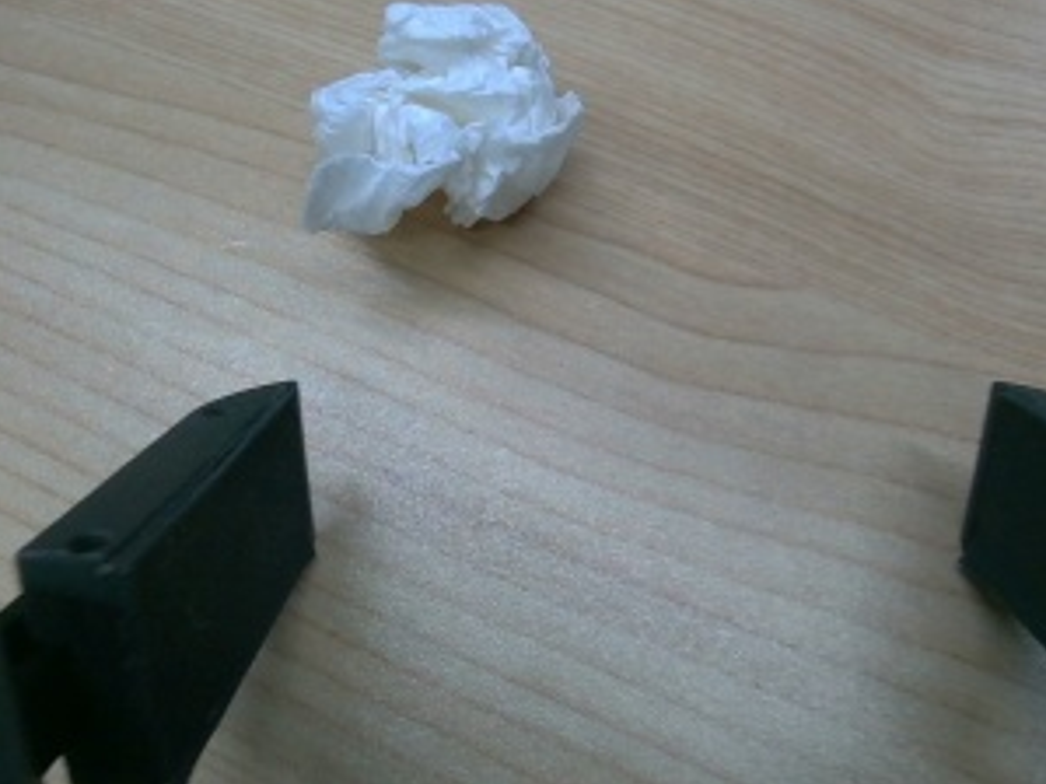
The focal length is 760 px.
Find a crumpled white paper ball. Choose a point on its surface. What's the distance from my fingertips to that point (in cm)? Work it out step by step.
Where the fingertips would meet: at (629, 411), depth ≈ 11.2 cm
Crumpled white paper ball: at (439, 113), depth ≈ 10.4 cm
Forward = object depth - fingertip depth = 10.4 - 11.2 = -0.8 cm
Right of the fingertips ≈ -2.7 cm
Down from the fingertips ≈ -4.1 cm
Straight-line distance = √(forward² + right² + down²) = √((-0.8)² + (-2.7)² + (-4.1)²) = 5.0 cm
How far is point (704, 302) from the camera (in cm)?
11.7
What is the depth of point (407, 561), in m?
0.100
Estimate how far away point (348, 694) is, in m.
0.093
